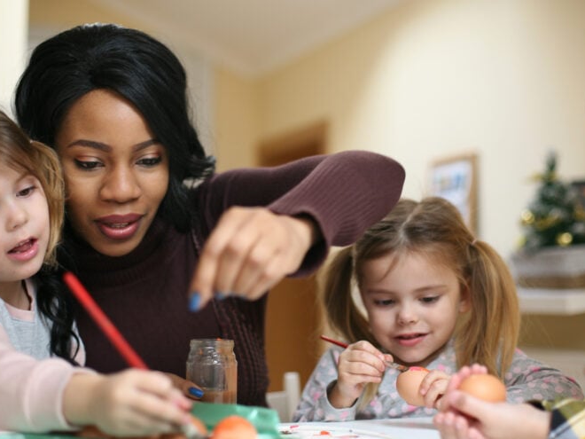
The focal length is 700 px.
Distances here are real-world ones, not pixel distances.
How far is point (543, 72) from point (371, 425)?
194cm

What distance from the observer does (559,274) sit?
7.15 feet

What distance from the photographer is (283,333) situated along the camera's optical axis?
4.26 metres

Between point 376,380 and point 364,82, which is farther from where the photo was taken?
point 364,82

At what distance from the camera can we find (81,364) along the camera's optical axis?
3.44 feet

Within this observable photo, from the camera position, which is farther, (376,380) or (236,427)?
(376,380)

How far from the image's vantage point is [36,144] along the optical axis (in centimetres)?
95

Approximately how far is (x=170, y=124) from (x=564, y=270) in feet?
5.01

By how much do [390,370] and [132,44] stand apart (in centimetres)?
73

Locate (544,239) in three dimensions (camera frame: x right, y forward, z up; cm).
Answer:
(82, 226, -7)

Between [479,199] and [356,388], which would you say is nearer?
[356,388]

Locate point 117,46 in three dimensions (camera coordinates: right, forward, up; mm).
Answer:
(-270, 1085, 267)

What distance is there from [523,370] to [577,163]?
1.42 metres

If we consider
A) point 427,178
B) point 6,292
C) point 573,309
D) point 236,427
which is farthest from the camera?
point 427,178

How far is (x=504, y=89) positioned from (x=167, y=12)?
214cm

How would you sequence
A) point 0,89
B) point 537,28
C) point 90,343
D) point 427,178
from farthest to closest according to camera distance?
point 427,178 → point 537,28 → point 0,89 → point 90,343

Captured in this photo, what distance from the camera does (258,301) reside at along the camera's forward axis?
128cm

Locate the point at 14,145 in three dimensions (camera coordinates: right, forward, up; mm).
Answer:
(-351, 889, 94)

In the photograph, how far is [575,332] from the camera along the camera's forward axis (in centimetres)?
240

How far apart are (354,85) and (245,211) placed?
10.1 ft

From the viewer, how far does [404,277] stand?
4.04 ft

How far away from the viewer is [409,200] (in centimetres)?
143

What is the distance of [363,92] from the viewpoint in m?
3.58
